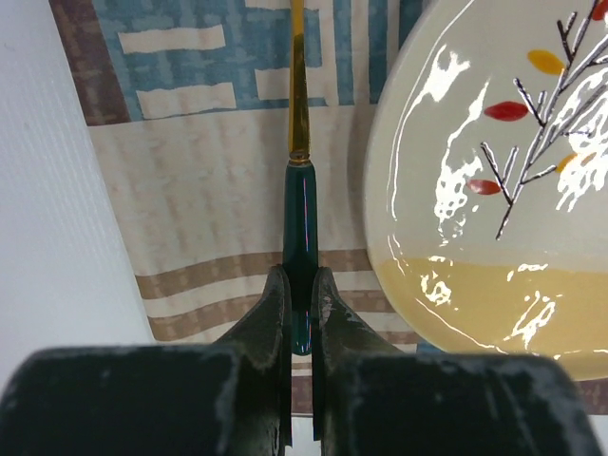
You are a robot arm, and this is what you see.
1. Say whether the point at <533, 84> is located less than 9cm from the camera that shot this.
no
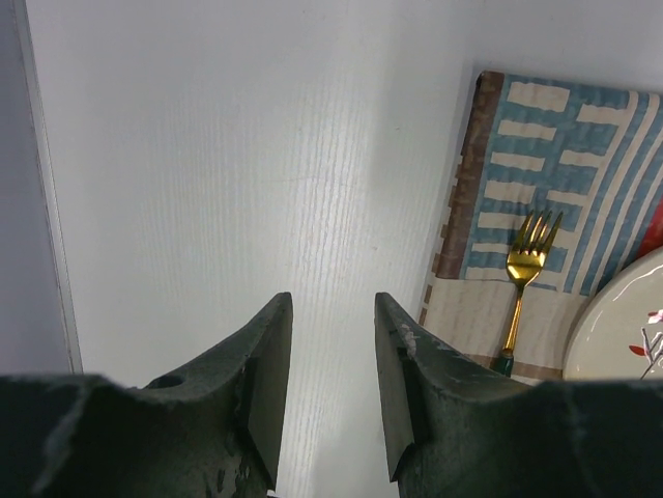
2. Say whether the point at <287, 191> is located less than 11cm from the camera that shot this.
no
